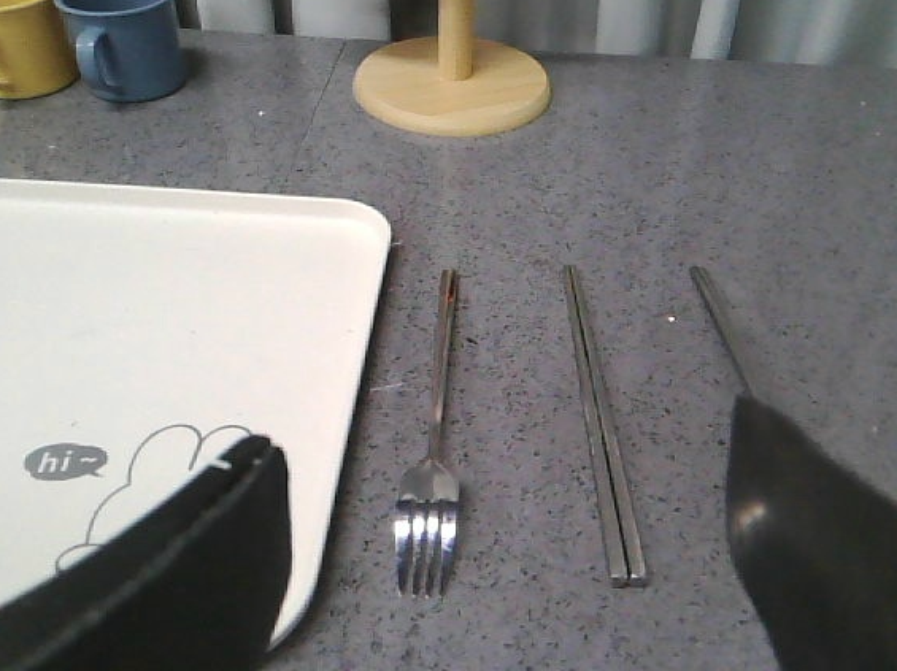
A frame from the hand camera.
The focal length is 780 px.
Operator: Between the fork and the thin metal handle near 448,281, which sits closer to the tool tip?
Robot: fork
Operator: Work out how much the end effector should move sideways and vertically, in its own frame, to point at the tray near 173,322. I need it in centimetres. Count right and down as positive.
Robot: -16.3, 8.7
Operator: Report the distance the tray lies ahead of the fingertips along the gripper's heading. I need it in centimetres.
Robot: 25.1
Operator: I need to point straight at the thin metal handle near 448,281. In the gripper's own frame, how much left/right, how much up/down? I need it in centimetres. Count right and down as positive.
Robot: -3.2, 8.0
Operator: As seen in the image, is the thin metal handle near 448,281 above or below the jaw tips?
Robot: above
